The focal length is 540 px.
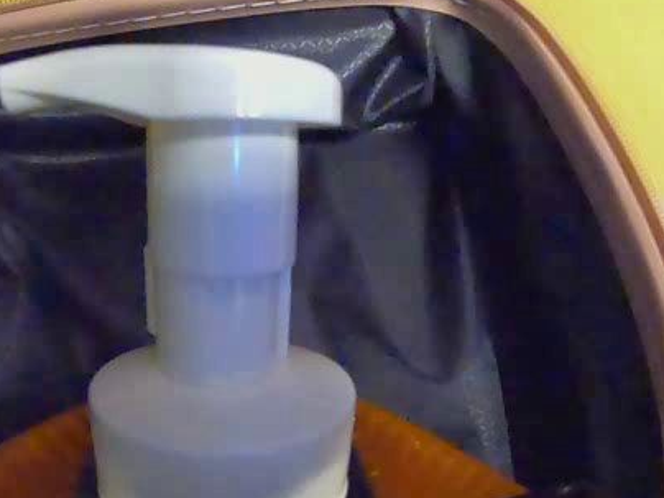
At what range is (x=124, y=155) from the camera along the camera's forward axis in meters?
0.178

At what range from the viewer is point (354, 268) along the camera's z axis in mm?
187

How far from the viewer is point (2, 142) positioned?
155mm

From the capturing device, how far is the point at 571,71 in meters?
0.155

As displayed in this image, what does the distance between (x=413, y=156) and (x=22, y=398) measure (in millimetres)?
173

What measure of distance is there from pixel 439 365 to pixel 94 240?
0.132 m

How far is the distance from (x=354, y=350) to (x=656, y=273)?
0.102 m

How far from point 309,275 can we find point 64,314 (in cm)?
8.5

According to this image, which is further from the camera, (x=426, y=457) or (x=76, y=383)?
(x=76, y=383)

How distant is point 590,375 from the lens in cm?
15.3

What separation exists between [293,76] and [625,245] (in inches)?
4.57

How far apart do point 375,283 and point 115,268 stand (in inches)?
3.56

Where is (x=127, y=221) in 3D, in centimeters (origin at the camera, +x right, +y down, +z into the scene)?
(-7.1, -1.0, 17.5)

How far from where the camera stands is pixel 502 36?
0.169 meters

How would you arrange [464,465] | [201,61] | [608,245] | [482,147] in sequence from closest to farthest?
[201,61], [464,465], [608,245], [482,147]

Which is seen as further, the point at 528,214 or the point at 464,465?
the point at 528,214

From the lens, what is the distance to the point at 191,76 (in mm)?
76

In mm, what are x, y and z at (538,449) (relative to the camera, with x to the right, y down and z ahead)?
(78, 85, 171)

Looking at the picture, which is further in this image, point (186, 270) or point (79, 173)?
point (79, 173)

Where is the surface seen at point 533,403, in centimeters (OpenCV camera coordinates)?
(7.4, 6.5, 17.5)

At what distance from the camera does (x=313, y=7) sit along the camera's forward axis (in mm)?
161

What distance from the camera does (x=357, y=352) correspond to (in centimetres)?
18.0

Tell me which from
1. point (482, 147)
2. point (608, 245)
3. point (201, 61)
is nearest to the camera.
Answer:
point (201, 61)
